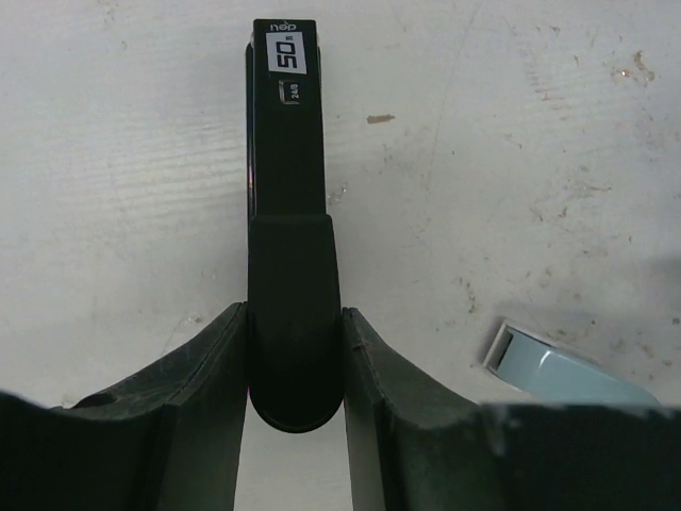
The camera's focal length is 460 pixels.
lens-to-point at x=93, y=229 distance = 199 mm
measured distance the point at x=93, y=229 to the point at x=610, y=227 = 246 mm
farther from camera (the point at x=610, y=227 vs the point at x=1, y=87) = the point at x=610, y=227
